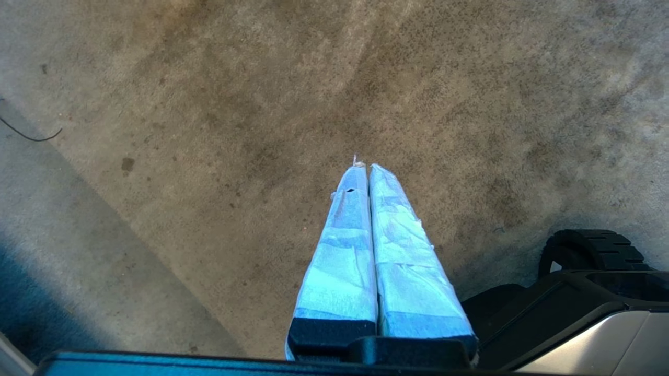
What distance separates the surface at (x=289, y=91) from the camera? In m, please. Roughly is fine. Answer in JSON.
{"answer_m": 0.49}

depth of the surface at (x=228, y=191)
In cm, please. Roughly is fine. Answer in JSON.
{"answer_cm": 52}

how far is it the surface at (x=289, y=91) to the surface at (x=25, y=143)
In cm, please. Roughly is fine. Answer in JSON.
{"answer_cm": 42}

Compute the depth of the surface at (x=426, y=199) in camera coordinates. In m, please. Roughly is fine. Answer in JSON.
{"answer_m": 0.51}

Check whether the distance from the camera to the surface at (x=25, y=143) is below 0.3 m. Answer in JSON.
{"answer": false}

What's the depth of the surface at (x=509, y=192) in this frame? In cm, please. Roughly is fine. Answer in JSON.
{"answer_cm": 51}

